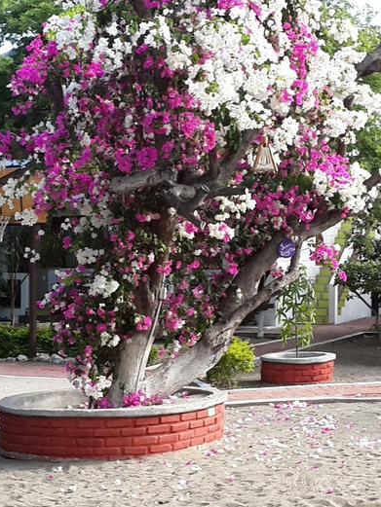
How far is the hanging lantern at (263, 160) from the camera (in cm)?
816.4
